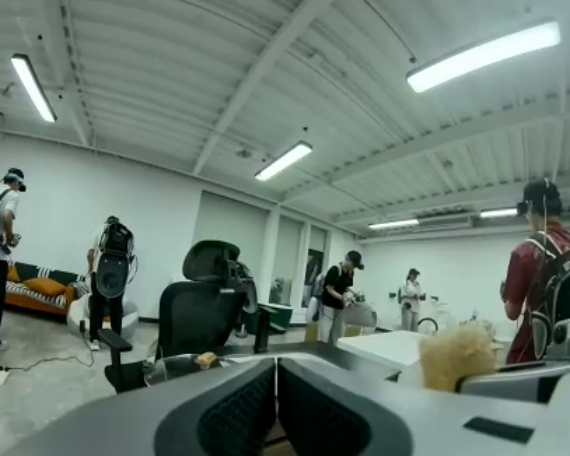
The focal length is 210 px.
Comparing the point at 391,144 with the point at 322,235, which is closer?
the point at 391,144

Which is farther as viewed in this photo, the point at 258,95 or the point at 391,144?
the point at 391,144

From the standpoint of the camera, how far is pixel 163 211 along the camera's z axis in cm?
328.9

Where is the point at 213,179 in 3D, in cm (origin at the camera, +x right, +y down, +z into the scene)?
(-127.3, -89.0, 367.4)

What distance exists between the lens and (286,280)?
4.63 meters

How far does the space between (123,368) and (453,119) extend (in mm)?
3443

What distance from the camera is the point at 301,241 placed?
4.90m

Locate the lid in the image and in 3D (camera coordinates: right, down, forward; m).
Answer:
(177, 367), at (-0.323, 0.411, 0.501)

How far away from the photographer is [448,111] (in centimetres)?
175.3

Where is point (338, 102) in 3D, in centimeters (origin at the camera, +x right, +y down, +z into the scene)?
(54.8, -130.1, 203.1)

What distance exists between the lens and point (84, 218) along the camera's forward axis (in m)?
2.51

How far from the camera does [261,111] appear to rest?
7.466ft

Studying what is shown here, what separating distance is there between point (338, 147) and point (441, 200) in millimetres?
2213

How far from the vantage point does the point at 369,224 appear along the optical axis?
470.5cm

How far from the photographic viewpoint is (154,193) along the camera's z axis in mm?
3229

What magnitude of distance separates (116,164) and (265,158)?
2460 millimetres

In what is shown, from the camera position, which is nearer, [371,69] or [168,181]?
[371,69]

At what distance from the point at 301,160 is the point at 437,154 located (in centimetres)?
190.0
